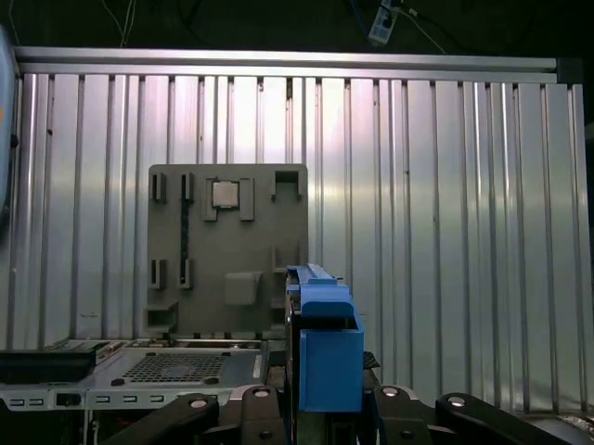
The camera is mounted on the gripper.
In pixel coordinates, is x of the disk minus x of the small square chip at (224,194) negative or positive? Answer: Positive.
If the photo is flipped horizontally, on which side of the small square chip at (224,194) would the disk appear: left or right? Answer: Left.
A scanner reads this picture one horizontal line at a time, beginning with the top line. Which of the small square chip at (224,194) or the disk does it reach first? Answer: The small square chip.
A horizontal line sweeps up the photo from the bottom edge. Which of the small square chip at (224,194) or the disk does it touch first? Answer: The disk.
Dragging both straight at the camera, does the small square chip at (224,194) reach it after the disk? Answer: Yes.
